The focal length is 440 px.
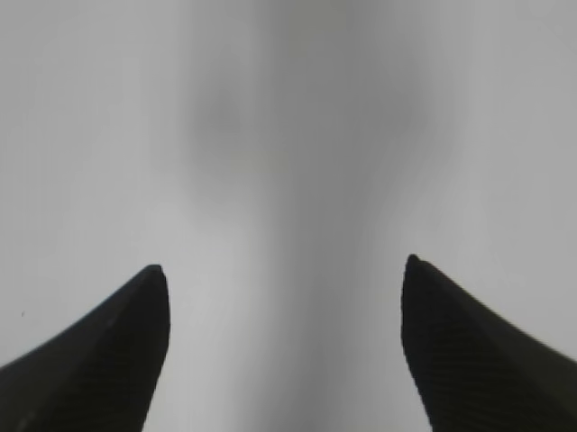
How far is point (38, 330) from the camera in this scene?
8.82 inches

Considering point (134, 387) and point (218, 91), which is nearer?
point (134, 387)

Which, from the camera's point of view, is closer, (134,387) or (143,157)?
(134,387)

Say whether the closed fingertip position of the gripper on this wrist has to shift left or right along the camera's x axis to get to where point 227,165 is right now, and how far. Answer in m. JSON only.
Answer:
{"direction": "left", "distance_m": 0.030}

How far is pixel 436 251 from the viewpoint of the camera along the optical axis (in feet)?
0.766

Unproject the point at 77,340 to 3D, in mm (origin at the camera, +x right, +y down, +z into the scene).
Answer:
(-39, 26, 82)

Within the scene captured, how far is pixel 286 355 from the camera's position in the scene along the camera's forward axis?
235mm

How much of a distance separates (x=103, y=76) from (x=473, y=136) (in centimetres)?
18.4

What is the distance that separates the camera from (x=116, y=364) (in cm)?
8.6

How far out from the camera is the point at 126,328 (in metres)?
0.090

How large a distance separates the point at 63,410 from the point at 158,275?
4.6 centimetres

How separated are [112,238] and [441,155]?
0.171 metres

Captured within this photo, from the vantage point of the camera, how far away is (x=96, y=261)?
221mm

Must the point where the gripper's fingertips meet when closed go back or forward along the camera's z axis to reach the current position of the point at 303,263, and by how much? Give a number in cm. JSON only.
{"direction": "forward", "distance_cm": 10.8}

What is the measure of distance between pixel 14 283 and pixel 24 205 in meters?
0.040

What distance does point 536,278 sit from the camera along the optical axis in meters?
0.240

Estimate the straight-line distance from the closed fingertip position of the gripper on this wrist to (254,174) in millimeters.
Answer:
109

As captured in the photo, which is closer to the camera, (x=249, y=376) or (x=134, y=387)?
(x=134, y=387)

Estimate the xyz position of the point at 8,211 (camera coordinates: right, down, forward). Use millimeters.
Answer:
(-136, 6, 215)

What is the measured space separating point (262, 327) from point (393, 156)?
11.2 centimetres

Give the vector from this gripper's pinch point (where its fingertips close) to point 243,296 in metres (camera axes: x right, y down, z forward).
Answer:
(-0.023, 0.025, 0.108)

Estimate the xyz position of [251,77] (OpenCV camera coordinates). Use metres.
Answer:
(-0.019, -0.059, 0.215)

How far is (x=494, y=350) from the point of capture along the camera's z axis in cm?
7.8

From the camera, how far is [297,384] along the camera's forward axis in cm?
23.8

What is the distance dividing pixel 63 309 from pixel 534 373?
21.8 cm
